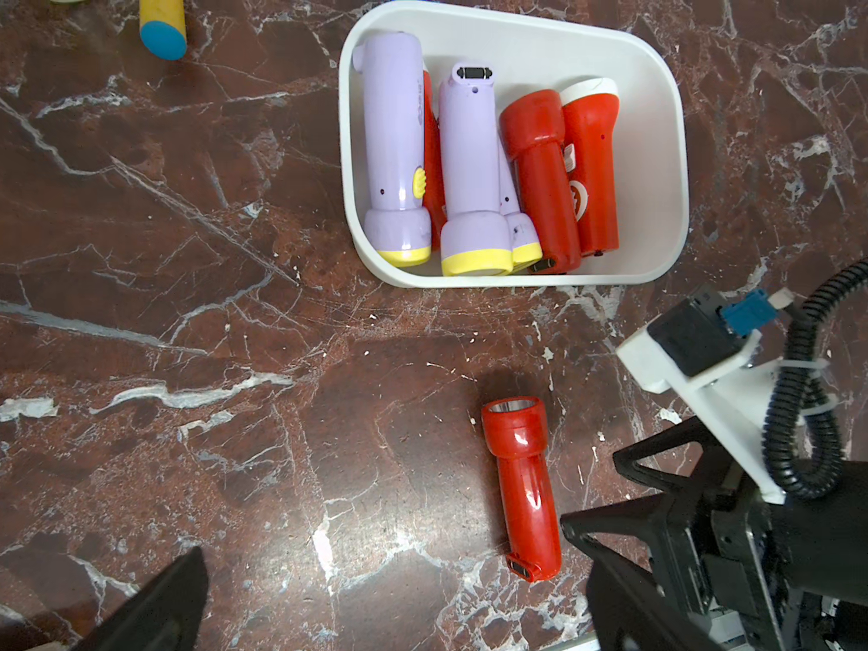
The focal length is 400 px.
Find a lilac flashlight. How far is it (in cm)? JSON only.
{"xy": [388, 57], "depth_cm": 22.1}
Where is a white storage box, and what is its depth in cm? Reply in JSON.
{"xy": [536, 52], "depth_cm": 27.8}
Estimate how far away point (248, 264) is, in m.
0.277
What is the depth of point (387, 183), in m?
0.244
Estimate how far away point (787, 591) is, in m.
0.181
